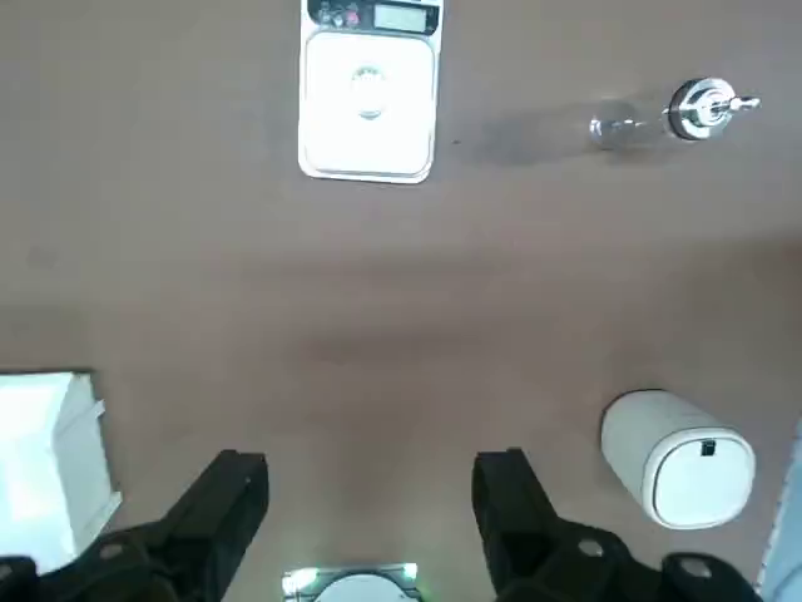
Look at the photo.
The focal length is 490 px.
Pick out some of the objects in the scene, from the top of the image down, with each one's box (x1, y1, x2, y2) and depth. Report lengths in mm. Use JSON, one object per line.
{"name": "white digital kitchen scale", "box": [298, 0, 444, 183], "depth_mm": 511}
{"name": "clear pump bottle", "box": [590, 78, 761, 150], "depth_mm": 418}
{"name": "white plastic box", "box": [0, 372, 122, 573], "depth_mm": 535}
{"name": "white cylindrical container", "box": [602, 390, 756, 529], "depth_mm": 557}

